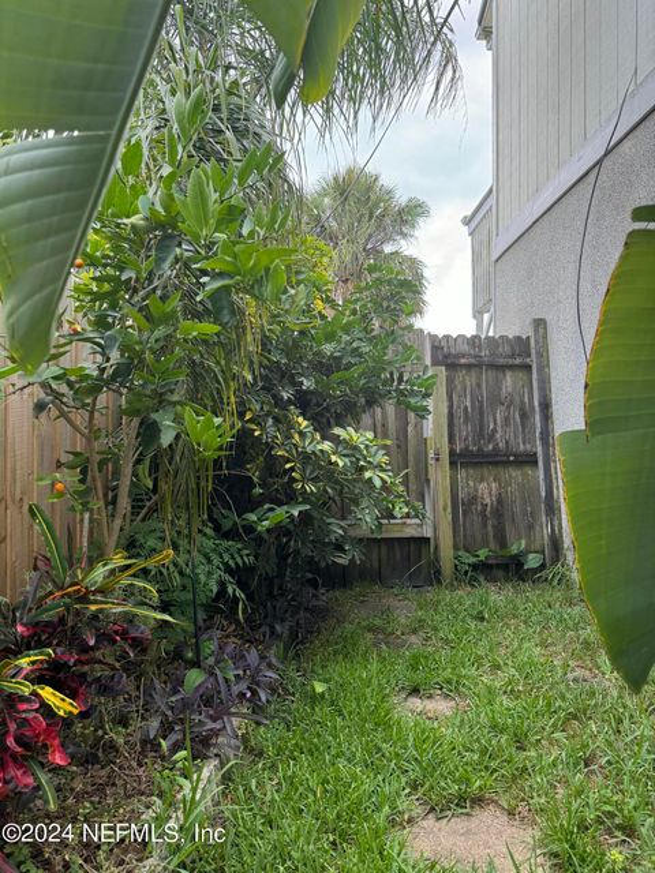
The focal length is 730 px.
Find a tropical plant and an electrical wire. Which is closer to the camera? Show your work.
Tropical plant: at (318, 428), depth ≈ 470.6 cm
Electrical wire: at (587, 217), depth ≈ 395.1 cm
Comparison: 395.1 < 470.6
Answer: electrical wire
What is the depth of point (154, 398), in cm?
293.1
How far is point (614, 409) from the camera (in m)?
1.741
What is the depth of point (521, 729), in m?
3.257
